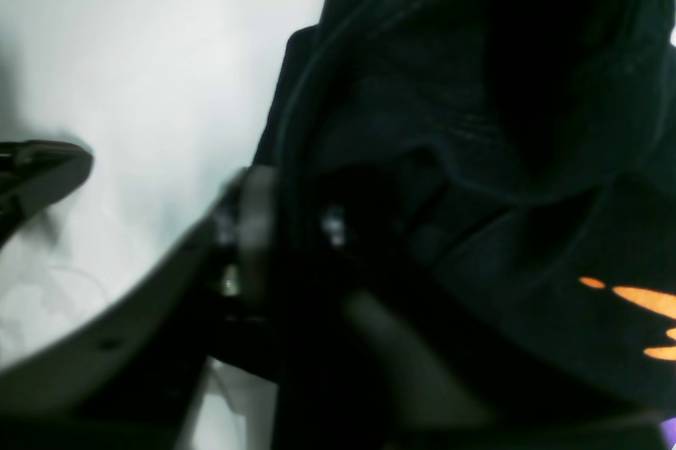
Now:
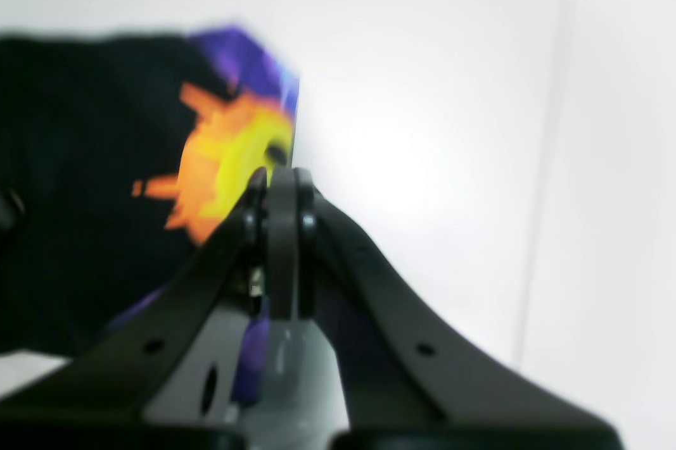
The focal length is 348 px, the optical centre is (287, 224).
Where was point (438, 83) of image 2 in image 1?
out of view
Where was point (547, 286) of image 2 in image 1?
out of view
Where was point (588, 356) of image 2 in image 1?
out of view
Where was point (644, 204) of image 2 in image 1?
out of view
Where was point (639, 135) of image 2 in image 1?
out of view
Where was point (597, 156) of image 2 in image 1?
out of view
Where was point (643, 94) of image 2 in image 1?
out of view
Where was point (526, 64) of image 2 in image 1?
out of view
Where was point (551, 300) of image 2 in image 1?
out of view
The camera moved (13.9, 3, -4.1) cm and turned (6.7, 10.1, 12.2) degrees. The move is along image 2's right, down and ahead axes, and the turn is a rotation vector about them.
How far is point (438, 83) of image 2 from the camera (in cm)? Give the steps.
In image 1: out of view, so can't triangulate
Depth by eye ≈ 19.2 cm
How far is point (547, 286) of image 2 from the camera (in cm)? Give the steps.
In image 1: out of view, so can't triangulate
Depth by eye ≈ 16.9 cm
